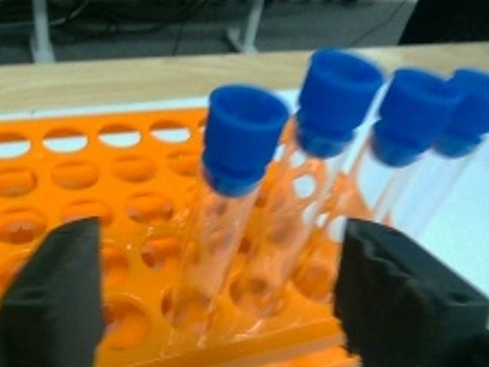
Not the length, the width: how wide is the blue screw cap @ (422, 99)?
1.5 centimetres

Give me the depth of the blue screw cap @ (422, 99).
10.4 centimetres

